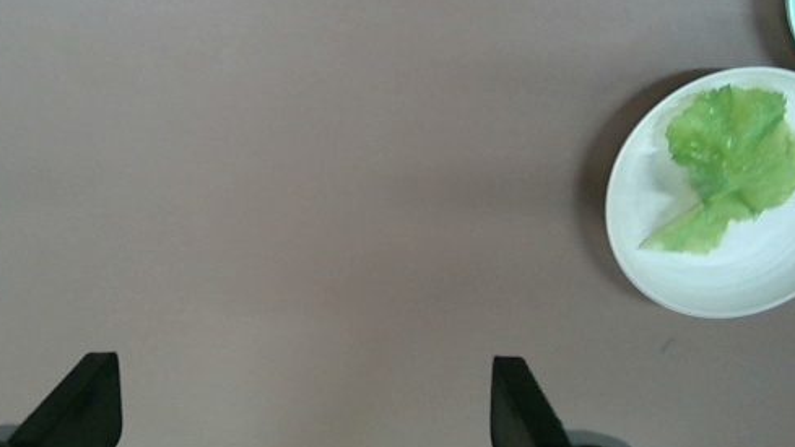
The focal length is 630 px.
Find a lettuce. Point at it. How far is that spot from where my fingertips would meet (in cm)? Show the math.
Where the fingertips would meet: at (305, 391), depth ≈ 16.4 cm
Lettuce: at (742, 155), depth ≈ 53.7 cm
Forward = object depth − fingertip depth = 53.7 − 16.4 = 37.3 cm
Right of the fingertips ≈ 35.2 cm
Down from the fingertips ≈ -6.1 cm
Total distance = √(forward² + right² + down²) = √(37.3² + 35.2² + (-6.1)²) = 51.6 cm
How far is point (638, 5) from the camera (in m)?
0.532
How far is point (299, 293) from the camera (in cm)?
59.1
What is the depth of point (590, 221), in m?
0.575
